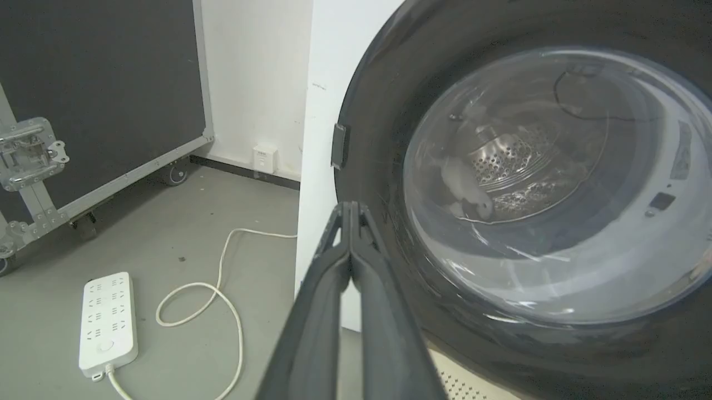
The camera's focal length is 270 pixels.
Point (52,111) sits 22.0 inches from the camera.
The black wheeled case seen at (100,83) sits 25.4 inches from the camera.
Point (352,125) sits 14.3 inches from the camera.
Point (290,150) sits 43.2 inches from the camera.
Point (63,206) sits 24.9 inches from the camera.
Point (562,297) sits 17.3 inches from the camera.
